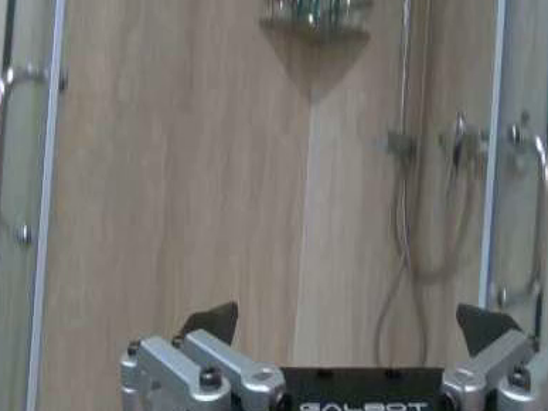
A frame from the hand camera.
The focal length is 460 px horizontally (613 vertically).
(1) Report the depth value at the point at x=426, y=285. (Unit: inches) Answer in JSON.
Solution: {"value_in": 41.7}
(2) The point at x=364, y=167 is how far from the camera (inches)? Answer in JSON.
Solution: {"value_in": 48.5}
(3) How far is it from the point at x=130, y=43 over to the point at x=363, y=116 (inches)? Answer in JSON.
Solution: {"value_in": 23.7}
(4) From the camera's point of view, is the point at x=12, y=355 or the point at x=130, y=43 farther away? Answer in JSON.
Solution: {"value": "point at x=130, y=43"}
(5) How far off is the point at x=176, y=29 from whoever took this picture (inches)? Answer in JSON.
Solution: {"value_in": 45.0}
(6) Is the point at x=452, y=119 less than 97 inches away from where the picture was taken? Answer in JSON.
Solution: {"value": true}
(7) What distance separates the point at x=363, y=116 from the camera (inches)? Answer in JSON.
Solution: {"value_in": 49.2}
